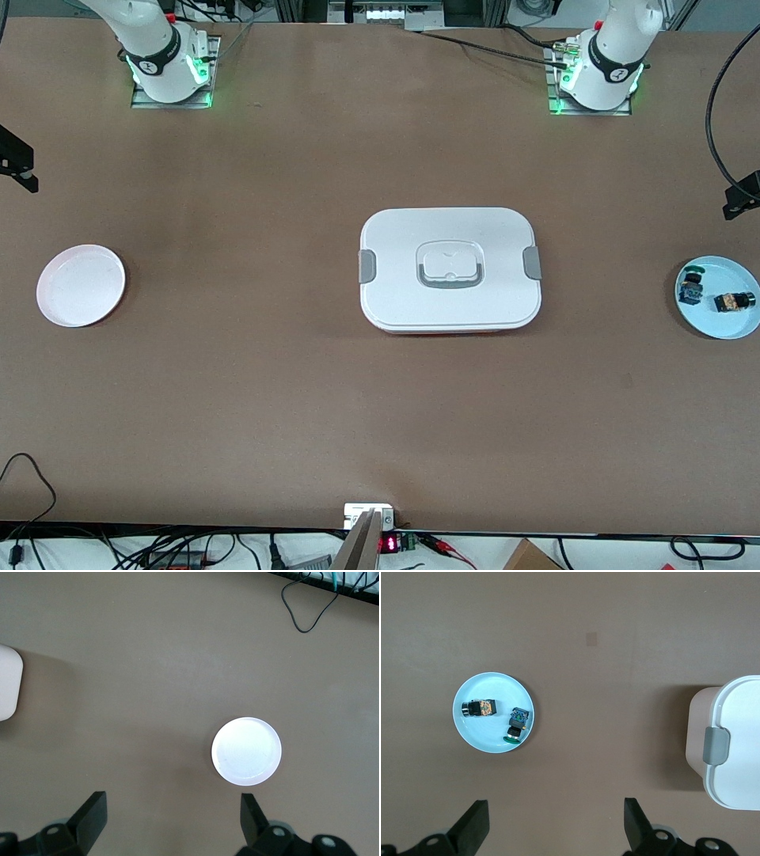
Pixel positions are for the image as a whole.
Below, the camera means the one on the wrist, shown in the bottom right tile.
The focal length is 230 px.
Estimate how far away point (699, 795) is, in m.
0.557
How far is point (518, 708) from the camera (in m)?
0.515
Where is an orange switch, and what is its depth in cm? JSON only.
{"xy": [479, 708], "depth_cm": 50.6}
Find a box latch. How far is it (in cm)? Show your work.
Location: (716, 746)
Edges: (714, 766), (718, 727)
Apparent size = sqrt((718 - 714)**2 + (766 - 727)**2) = 39 px
True size ~ 6.5 cm
Depth = focal length * true size / apparent size = 230 * 6.5 / 39 = 38.3 cm
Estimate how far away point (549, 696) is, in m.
0.525
